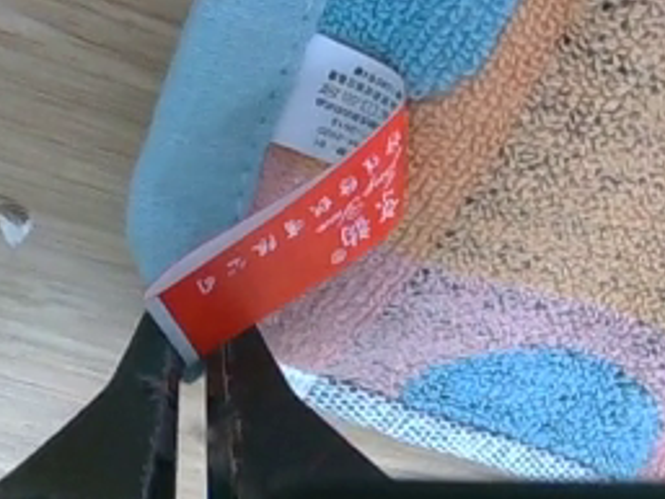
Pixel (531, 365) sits 160 millimeters from the camera.
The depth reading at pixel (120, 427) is 95 millimeters.
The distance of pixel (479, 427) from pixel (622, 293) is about 32 millimeters.
